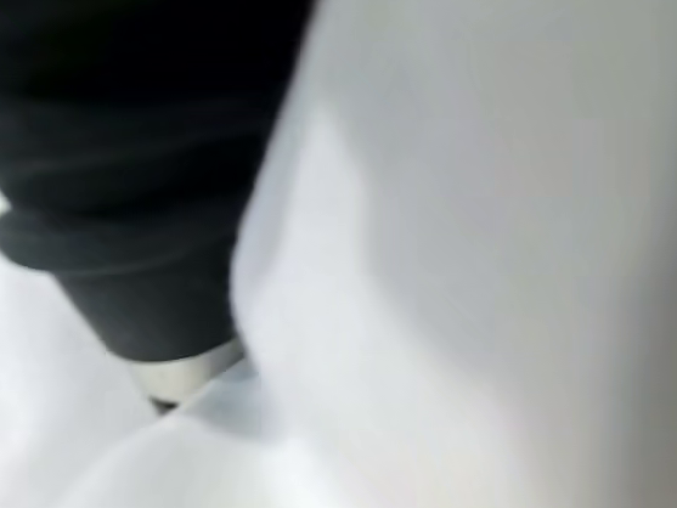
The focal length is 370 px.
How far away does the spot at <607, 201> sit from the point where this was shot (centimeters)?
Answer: around 9.3 centimeters
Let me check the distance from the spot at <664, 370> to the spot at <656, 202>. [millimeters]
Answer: around 41 millimeters
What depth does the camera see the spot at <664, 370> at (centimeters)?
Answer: around 9.0 centimeters
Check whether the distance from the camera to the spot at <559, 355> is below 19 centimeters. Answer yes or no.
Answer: yes
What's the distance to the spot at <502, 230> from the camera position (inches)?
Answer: around 4.0 inches
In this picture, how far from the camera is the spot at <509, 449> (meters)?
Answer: around 0.101 meters
